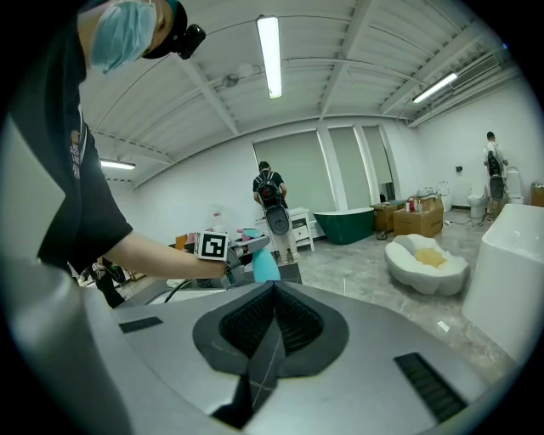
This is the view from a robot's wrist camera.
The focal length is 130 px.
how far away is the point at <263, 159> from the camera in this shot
Depth: 2.79 meters.
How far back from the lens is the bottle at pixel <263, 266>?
It's about 0.36 meters away.
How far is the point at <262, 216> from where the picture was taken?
I'd say 2.83 meters.
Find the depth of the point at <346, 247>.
About 2.09 meters.
